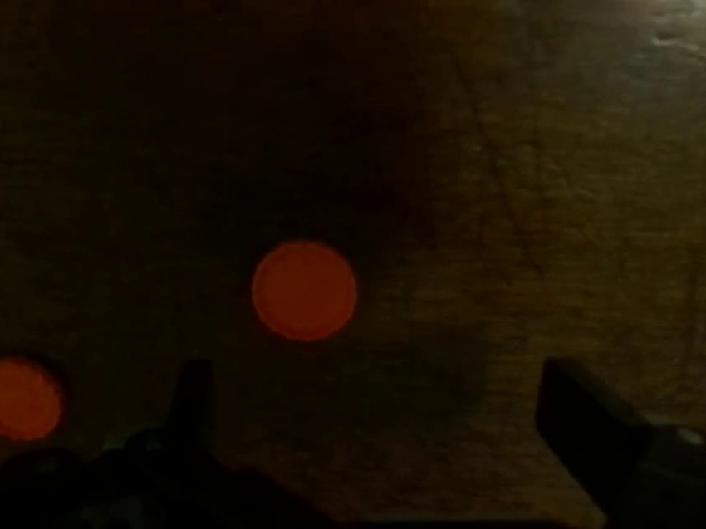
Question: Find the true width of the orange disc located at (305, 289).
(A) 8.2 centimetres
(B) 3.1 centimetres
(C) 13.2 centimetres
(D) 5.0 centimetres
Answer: B

